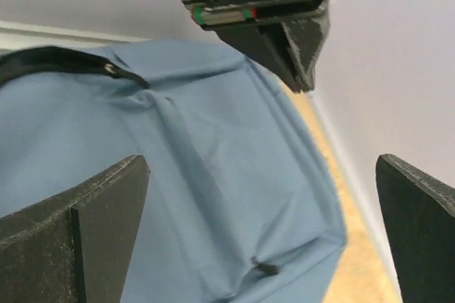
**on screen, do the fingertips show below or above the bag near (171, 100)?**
below

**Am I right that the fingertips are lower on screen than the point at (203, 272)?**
no

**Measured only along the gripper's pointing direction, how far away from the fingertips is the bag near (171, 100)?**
8.0 in

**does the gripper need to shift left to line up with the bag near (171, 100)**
yes

